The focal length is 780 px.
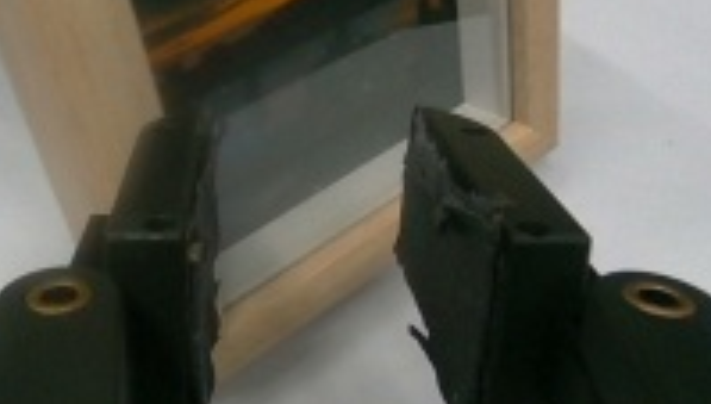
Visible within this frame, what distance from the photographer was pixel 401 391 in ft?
0.585

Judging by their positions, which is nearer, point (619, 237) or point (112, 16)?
point (112, 16)

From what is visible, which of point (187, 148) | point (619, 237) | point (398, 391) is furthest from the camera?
point (619, 237)

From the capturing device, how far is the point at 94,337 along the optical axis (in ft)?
0.205

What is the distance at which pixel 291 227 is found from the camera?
0.166 m

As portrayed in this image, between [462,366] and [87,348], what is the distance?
0.137ft

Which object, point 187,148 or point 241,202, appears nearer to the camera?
point 187,148

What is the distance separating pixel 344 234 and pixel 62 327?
0.368 feet

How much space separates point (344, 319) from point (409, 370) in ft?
0.059

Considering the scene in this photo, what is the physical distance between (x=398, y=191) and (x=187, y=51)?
71 mm

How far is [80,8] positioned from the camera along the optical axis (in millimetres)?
113

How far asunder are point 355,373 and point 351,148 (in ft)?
0.165

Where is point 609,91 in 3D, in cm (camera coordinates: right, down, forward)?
(7.4, -3.4, 24.4)

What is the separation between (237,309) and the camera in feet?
0.518

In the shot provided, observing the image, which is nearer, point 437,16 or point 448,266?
point 448,266

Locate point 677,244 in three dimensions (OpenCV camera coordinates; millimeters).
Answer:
(80, 10, 213)

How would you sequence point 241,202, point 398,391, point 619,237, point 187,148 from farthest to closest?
point 619,237
point 398,391
point 241,202
point 187,148

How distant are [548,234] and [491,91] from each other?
0.122m

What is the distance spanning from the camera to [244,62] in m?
0.142

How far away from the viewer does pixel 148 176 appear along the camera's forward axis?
0.270ft

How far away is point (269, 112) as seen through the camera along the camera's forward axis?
5.95 inches

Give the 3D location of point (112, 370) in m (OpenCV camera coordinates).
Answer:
(-0.019, 0.013, 0.059)

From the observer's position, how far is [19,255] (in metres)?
0.181
